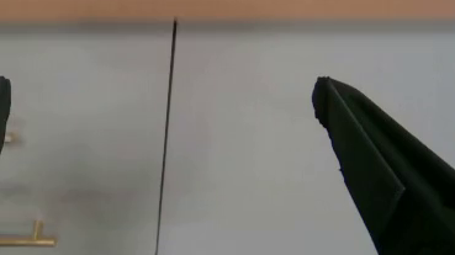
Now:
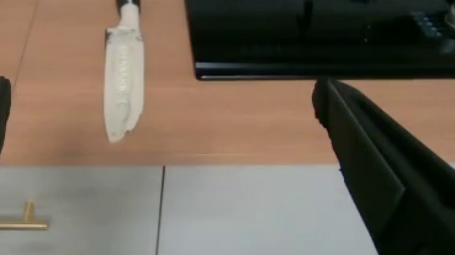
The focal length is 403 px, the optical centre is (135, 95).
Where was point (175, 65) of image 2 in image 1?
out of view
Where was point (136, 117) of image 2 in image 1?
out of view
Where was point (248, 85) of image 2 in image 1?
out of view
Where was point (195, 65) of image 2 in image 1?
out of view
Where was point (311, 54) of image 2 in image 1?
out of view
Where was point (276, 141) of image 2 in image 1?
out of view
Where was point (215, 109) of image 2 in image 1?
out of view
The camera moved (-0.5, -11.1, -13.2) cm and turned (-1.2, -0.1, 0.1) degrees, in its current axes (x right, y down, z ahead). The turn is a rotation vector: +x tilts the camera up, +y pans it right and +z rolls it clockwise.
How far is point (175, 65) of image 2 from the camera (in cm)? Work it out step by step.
Same point in image 1: out of view, so can't triangulate
Depth ≈ 41.8 cm
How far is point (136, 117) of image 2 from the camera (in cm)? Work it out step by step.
Same point in image 1: out of view, so can't triangulate
Depth ≈ 37.2 cm
